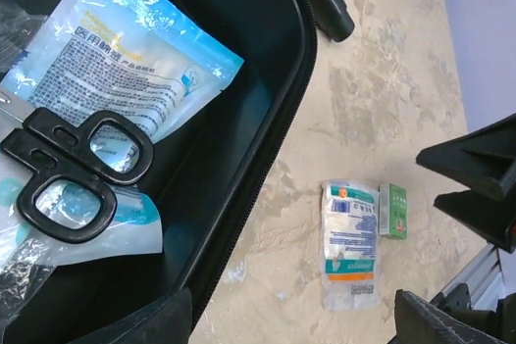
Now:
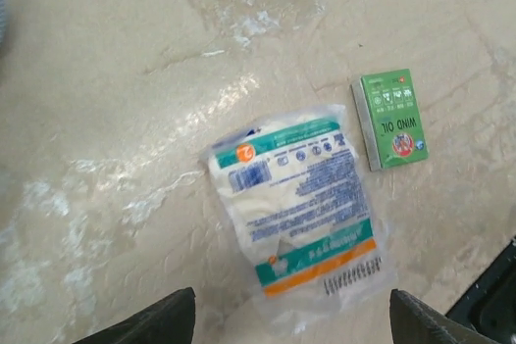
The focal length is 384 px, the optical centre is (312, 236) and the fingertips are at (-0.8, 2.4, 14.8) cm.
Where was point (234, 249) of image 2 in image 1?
[321, 243]
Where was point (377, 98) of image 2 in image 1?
[394, 197]
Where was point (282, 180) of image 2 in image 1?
[352, 216]
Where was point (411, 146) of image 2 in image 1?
[402, 228]
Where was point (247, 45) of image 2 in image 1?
[347, 141]
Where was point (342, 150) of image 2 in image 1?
[374, 215]
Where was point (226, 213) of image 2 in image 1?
[322, 220]
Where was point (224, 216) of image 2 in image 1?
[320, 222]
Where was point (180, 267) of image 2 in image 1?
[294, 240]
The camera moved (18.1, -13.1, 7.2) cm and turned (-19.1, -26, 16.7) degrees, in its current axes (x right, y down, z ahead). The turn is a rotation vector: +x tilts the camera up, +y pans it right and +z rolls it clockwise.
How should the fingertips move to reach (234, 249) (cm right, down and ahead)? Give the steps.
Match in image 1: (321, 243)
Lens distortion: small
Corrected for the turn = (321, 243) rotated by (19.1, 26, -16.7) degrees = (496, 70)
Shift in x = 496 − 234 = 262 px
Pixels from centre = 496 − 312 = 184 px
Depth = (focal length × move right − pixels from centre × move ahead) ÷ shift = (384 × 18.1 − 184 × 7.2) ÷ 262 = (6950.4 − 1324.8) ÷ 262 = 5625.6 ÷ 262 = 21.5 cm
Right of the camera = (x − centre x) × depth ÷ focal length = (234 − 312) × 21.5 ÷ 384 = -4.4 cm
Down from the camera = (y − centre y) × depth ÷ focal length = (249 − 236) × 21.5 ÷ 384 = 0.7 cm
Offset = (right, down, depth) − fingertips = (-4.4, 0.7, 21.5) − (-0.8, 2.4, 14.8) = (-3.6, -1.7, 6.7) cm
Is that point where the fingertips would close? no
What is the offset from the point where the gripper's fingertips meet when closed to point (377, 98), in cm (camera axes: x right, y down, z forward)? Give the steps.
Match in image 1: (394, 197)
Lens distortion: small
Corrected for the turn = (394, 197) rotated by (19.1, 26, -16.7) degrees = (592, -36)
Shift in x = 592 − 377 = 215 px
Pixels from centre = 592 − 312 = 280 px
Depth = (focal length × move right − pixels from centre × move ahead) ÷ shift = (384 × 18.1 − 280 × 7.2) ÷ 215 = (6950.4 − 2016) ÷ 215 = 4934.4 ÷ 215 = 23.0 cm
Right of the camera = (x − centre x) × depth ÷ focal length = (377 − 312) × 23.0 ÷ 384 = 3.9 cm
Down from the camera = (y − centre y) × depth ÷ focal length = (98 − 236) × 23.0 ÷ 384 = -8.3 cm
Offset = (right, down, depth) − fingertips = (3.9, -8.3, 23.0) − (-0.8, 2.4, 14.8) = (4.7, -10.7, 8.2) cm
Is that point where the fingertips would close? no
